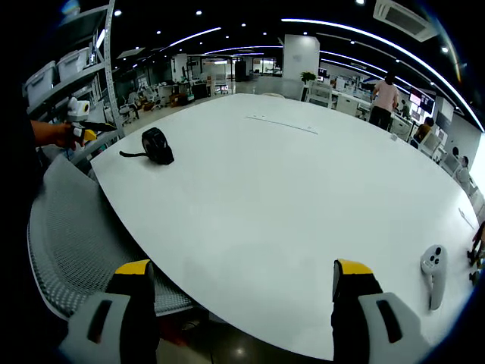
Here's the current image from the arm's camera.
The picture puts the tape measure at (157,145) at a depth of 33.9 cm.
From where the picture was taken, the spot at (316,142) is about 46.5 cm away.
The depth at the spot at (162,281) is 16.9 cm.
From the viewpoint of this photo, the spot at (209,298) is 15.6 cm away.
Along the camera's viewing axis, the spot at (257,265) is 19.2 cm out.
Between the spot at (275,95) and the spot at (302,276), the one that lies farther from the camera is the spot at (275,95).
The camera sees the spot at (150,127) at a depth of 61.0 cm.
